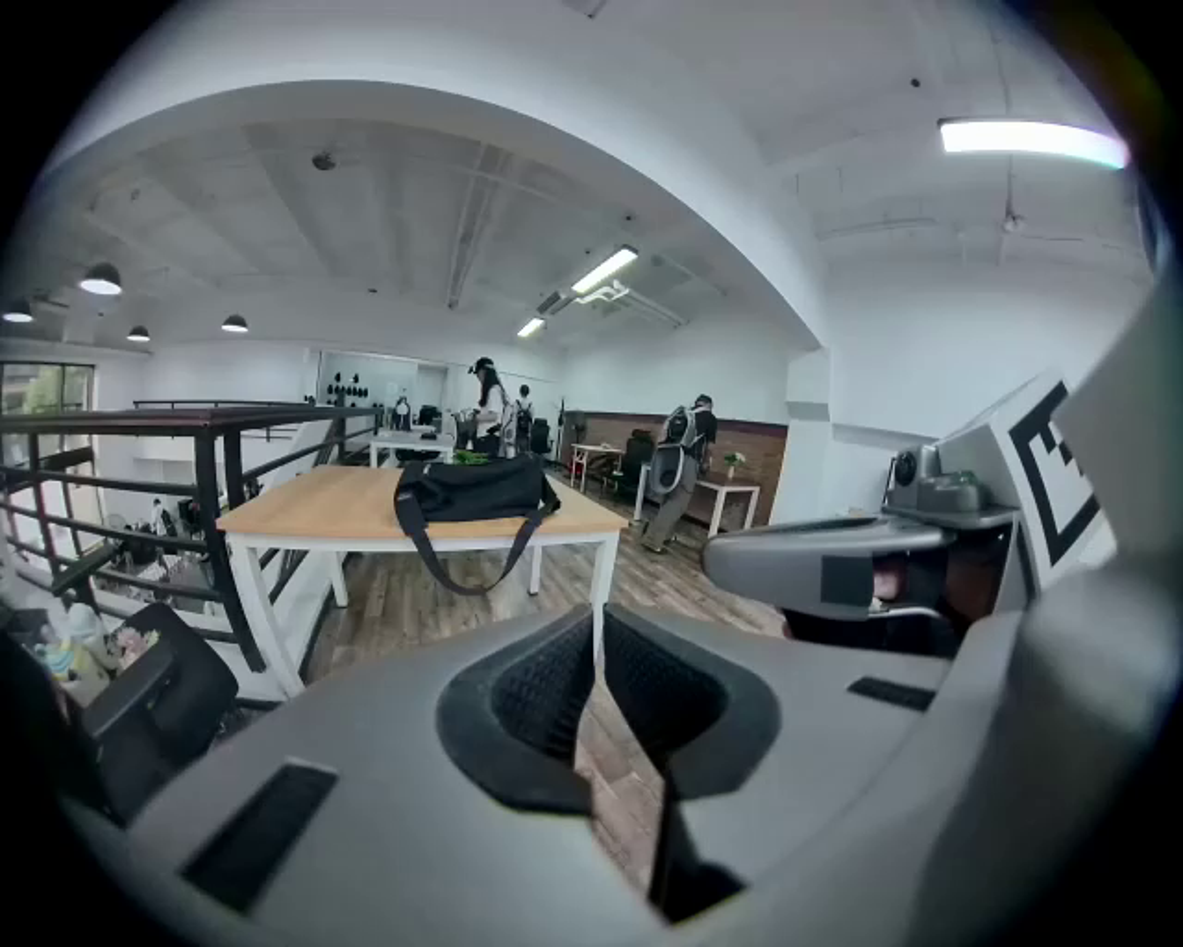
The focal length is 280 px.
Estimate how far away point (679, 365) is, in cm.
373.6
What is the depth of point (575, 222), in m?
2.63
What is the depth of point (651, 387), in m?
4.17
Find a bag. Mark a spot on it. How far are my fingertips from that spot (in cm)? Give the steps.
Where the fingertips would meet: pixel (611, 597), depth ~ 11.0 cm
Bag: pixel (511, 489), depth ~ 82.1 cm
Forward = object depth - fingertip depth = 82.1 - 11.0 = 71.1 cm
Right of the fingertips ~ -25.4 cm
Down from the fingertips ~ 0.5 cm
Total distance = sqrt(forward**2 + right**2 + down**2) = sqrt(71.1**2 + (-25.4)**2 + 0.5**2) = 75.5 cm
